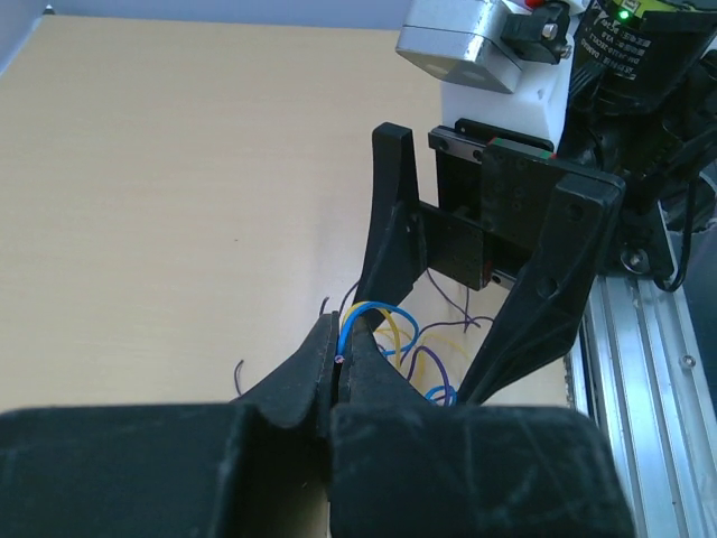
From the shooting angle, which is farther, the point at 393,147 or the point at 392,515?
the point at 393,147

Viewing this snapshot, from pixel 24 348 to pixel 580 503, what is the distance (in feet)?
1.640

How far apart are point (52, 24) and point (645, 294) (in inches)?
33.28

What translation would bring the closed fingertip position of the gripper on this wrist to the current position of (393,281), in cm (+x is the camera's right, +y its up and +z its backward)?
(2.4, 1.3, -10.1)

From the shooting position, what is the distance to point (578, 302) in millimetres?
189

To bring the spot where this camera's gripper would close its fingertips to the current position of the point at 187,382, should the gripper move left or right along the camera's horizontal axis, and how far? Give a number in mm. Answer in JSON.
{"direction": "left", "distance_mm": 148}

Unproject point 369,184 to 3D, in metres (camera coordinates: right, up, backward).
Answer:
(0.008, 0.100, -0.483)

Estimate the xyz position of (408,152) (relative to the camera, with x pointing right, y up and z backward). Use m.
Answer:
(0.023, 0.061, -0.219)

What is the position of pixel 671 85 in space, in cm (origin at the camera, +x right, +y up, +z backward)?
(14.4, 8.8, -20.1)

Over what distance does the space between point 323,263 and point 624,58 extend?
30.2 centimetres

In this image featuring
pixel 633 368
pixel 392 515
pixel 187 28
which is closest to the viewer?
pixel 392 515

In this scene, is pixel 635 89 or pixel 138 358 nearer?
pixel 635 89

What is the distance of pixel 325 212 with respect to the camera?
0.467m

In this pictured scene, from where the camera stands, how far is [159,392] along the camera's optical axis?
1.250ft

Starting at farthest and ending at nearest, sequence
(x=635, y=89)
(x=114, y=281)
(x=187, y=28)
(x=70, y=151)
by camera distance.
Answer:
(x=187, y=28), (x=70, y=151), (x=114, y=281), (x=635, y=89)

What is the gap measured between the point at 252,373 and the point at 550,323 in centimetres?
27.2

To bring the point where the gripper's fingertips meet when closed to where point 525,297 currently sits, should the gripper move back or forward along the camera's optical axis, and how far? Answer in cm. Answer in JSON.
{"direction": "forward", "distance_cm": 4.0}

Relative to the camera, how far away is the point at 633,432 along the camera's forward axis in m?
0.353

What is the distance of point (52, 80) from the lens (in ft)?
1.892

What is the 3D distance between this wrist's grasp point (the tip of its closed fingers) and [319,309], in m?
0.267

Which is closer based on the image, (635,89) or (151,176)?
(635,89)

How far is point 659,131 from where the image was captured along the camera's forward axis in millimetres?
254

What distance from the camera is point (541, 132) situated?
0.590ft

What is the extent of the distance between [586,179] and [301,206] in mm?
342

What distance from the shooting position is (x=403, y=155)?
21.7 centimetres

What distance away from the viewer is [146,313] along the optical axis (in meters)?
0.416

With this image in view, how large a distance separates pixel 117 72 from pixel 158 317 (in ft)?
1.243
